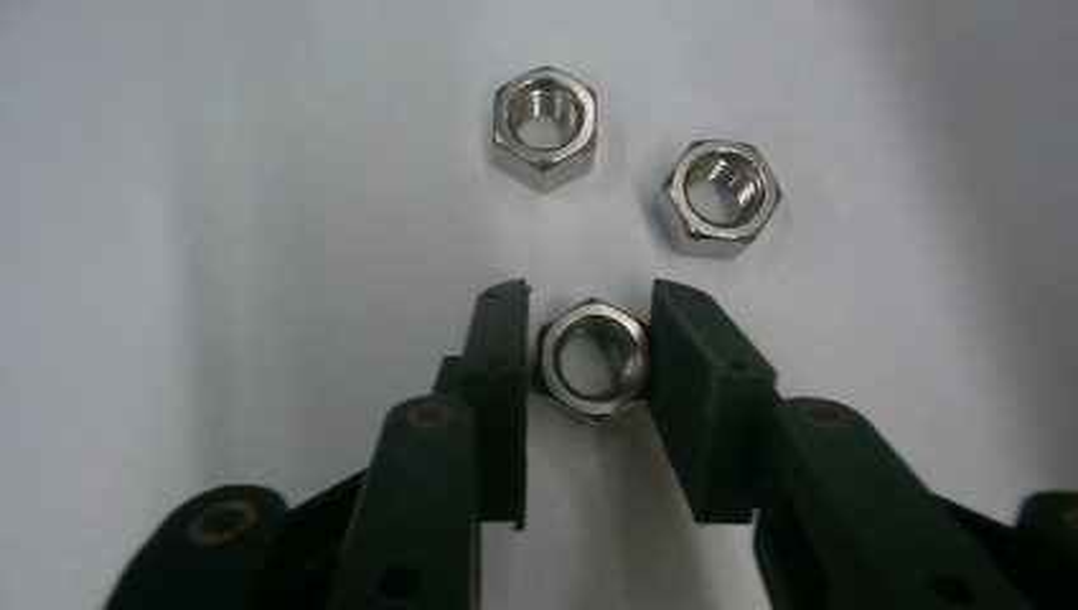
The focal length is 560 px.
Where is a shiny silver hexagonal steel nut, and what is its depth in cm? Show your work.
Pixel: (593, 318)
Edges: (594, 301), (594, 423)
Size in pixels = 423 − 301 = 122 px
Actual size ≈ 2.1 cm
Depth = focal length × actual size / size in pixels = 560 × 2.1 / 122 = 9.6 cm
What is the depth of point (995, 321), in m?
0.111
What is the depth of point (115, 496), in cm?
10.7
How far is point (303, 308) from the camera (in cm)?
11.4
